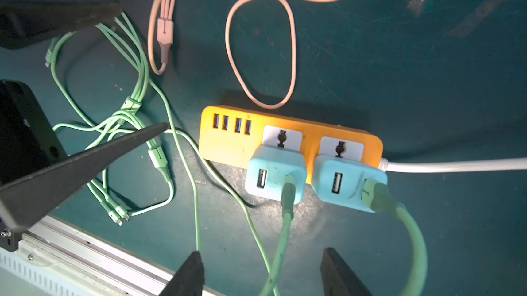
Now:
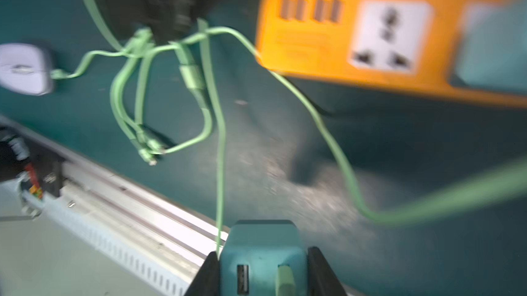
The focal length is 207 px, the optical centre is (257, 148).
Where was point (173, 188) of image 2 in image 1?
[139, 245]
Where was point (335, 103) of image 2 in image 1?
hidden
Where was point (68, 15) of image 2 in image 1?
[34, 86]
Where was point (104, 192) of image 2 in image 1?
[68, 246]
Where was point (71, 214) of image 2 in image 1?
[28, 267]
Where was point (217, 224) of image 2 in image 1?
hidden
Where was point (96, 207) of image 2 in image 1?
[58, 260]
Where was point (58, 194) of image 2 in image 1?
[15, 247]
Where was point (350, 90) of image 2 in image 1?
hidden
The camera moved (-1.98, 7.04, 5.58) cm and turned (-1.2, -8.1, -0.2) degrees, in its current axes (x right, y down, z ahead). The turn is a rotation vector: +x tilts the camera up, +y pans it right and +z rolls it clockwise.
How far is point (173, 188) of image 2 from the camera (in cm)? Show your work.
Match in image 1: (139, 245)
Lens distortion: small, but non-square pixels can throw off triangulation
Estimated depth ≈ 24.4 cm
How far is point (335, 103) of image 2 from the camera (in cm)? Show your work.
Match in image 1: hidden, so can't triangulate
Estimated depth ≈ 16.7 cm
